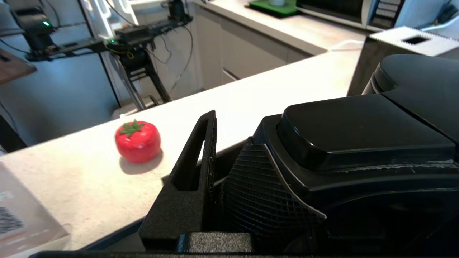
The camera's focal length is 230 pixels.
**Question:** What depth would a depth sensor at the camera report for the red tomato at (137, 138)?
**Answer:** about 400 millimeters

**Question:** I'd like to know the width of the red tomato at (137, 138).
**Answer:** about 72 millimeters

